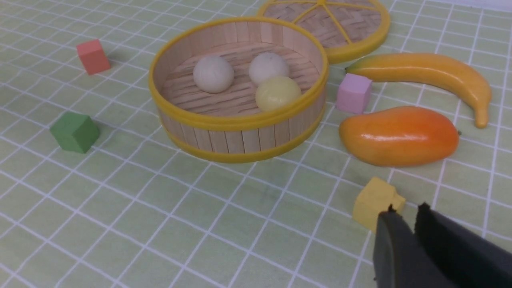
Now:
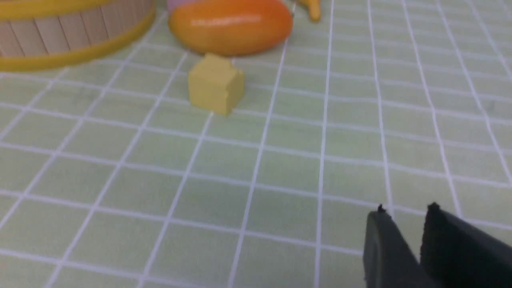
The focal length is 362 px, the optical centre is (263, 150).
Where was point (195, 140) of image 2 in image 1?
[355, 260]
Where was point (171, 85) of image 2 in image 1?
[336, 193]
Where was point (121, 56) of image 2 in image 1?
[296, 155]
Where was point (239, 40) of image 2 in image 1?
[403, 159]
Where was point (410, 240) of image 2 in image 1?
out of view
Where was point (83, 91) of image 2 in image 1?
[267, 190]
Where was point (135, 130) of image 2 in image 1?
[306, 240]
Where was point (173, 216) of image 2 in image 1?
out of view
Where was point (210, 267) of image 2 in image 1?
out of view
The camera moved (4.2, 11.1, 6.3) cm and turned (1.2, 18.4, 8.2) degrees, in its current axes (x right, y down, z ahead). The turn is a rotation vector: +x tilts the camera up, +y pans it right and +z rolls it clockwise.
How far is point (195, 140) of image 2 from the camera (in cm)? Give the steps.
In image 1: (355, 260)
Lens distortion: small
With the camera's turn undone = (355, 260) rotated by (-1.2, -18.4, -8.2) degrees = (252, 259)
Disparity in y = 259 - 140 = 119 px
Pixels from centre = 259 - 150 = 109 px
Depth = (focal length * move down - pixels from centre * move ahead) / disparity = (362 * 11.1 - 109 * 6.3) / 119 = (4018.2 - 686.7) / 119 = 3331.5 / 119 = 28.0 cm
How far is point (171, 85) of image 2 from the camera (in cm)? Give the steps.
In image 1: (336, 193)
Lens distortion: small
With the camera's turn undone = (336, 193) rotated by (-1.2, -18.4, -8.2) degrees = (225, 198)
Disparity in y = 198 - 85 = 113 px
Pixels from centre = 198 - 150 = 48 px
Depth = (focal length * move down - pixels from centre * move ahead) / disparity = (362 * 11.1 - 48 * 6.3) / 113 = (4018.2 - 302.4) / 113 = 3715.8 / 113 = 32.9 cm
